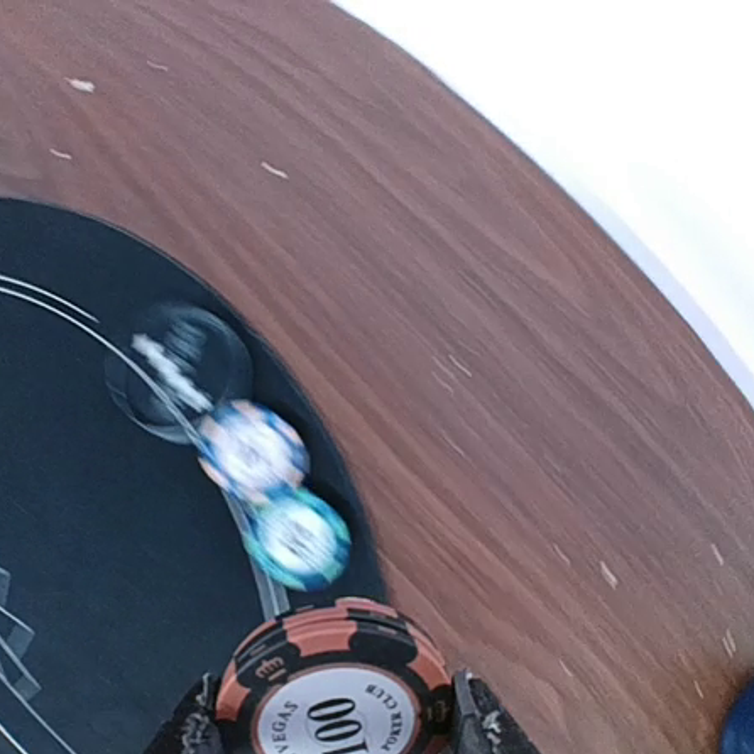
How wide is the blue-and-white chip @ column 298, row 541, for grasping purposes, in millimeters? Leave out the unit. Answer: 43
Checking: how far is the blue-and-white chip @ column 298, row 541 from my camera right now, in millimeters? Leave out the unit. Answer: 240
